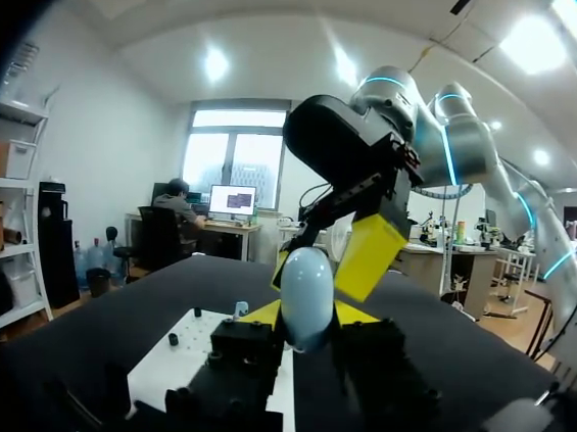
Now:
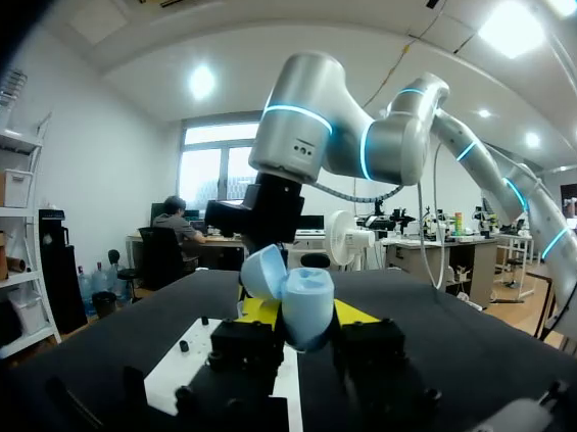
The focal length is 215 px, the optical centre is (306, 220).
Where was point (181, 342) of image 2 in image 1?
[170, 335]
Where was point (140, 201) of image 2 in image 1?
[142, 180]
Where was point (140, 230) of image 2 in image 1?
[140, 208]
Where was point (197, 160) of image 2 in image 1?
[204, 143]
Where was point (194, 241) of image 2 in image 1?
[193, 224]
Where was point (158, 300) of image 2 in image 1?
[153, 284]
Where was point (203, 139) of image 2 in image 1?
[212, 123]
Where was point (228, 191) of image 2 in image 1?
[231, 176]
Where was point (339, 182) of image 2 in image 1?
hidden
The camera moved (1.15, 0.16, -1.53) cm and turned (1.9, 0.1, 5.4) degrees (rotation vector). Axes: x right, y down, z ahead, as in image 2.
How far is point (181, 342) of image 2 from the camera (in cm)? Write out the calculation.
In image 1: (170, 335)
Lens distortion: too large to triangulate
Estimated depth ≈ 19.8 cm
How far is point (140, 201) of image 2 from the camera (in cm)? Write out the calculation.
In image 1: (142, 180)
Lens distortion: too large to triangulate
Estimated depth ≈ 214.9 cm
